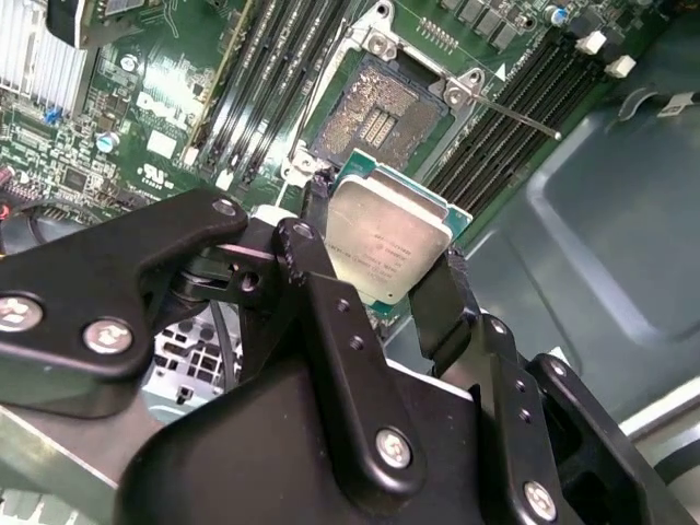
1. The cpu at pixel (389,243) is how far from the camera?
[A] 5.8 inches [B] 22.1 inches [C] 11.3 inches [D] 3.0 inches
A
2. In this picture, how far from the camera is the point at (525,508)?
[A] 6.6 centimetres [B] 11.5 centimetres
A
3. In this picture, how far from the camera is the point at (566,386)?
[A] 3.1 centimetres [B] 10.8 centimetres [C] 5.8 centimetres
B
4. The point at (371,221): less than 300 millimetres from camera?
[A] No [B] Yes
B
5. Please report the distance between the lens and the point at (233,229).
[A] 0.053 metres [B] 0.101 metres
B
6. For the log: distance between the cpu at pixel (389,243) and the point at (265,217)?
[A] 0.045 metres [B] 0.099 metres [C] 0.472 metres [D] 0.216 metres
A
